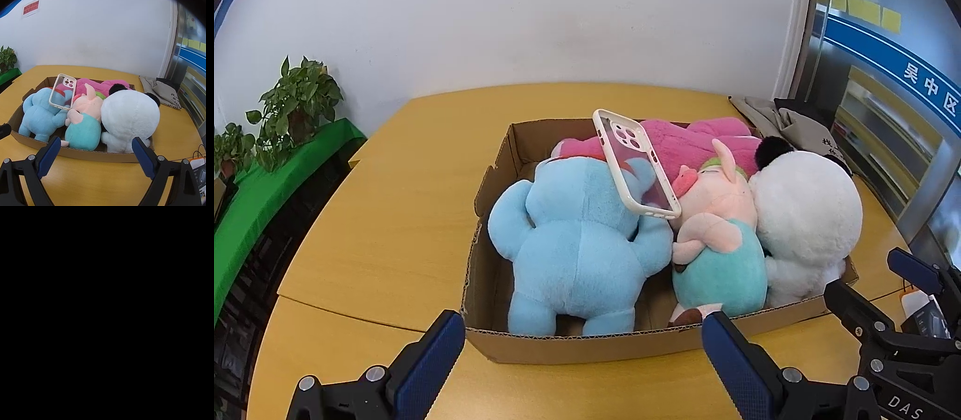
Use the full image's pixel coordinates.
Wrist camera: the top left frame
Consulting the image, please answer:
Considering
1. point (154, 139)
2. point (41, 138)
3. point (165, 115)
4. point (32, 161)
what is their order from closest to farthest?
point (32, 161)
point (41, 138)
point (154, 139)
point (165, 115)

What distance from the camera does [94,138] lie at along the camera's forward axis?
233mm

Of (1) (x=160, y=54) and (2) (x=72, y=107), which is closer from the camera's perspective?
(2) (x=72, y=107)

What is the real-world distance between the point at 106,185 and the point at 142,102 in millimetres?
238

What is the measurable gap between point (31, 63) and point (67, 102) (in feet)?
3.338

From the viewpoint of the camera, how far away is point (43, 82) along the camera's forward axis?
1.345 feet

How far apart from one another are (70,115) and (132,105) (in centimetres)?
15.6

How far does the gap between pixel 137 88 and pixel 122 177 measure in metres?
0.574

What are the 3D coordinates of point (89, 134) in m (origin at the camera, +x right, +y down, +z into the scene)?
(-0.033, 0.075, 0.228)

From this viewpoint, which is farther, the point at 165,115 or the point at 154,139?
the point at 165,115

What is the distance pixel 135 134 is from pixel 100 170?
0.146m

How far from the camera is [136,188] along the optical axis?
0.189 metres

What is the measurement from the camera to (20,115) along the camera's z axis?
0.270 meters

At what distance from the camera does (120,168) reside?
0.243m

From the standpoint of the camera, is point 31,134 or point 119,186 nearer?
point 119,186

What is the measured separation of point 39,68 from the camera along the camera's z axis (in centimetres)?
78.7

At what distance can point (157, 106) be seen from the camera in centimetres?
23.6

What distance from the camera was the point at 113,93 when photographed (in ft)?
0.904

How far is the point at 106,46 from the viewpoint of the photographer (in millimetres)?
762

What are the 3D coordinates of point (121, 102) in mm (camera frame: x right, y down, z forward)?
(42, -1, 225)

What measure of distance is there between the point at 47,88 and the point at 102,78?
1.532ft

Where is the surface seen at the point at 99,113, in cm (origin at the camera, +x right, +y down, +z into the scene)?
(-0.8, 2.9, 26.7)

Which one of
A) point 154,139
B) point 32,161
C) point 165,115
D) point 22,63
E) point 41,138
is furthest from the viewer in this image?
point 22,63
